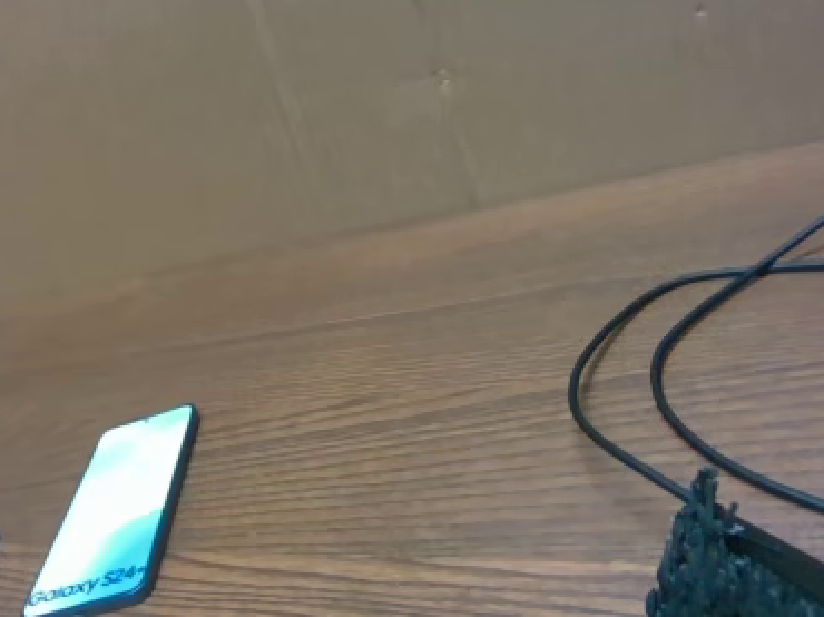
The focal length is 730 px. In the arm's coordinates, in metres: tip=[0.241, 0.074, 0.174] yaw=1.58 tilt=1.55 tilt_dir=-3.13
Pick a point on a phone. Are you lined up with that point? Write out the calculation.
Phone: at (96, 575)
Going straight down, the gripper lands: below the image
Gap right in the image: about -0.197 m
Gap up in the image: about 0.203 m
Image right, in the arm's axes = (cos(yaw), sin(yaw)) = (cos(1.58), sin(1.58)) = (-0.009, 1.000)
Image up, in the arm's axes = (-sin(yaw), cos(yaw)) = (-1.000, -0.009)
Move = gap right * image right + gap up * image up = -0.197 * (-0.009, 1.000) + 0.203 * (-1.000, -0.009) = (-0.201, -0.199) m
New position = tip + move = (0.241, 0.074) + (-0.201, -0.199) = (0.040, -0.125) m
Length of the move = sqrt((-0.201)^2 + (-0.199)^2) = 0.283 m
Lined up (within 0.02 m)? 0.283 >= 0.02, so no
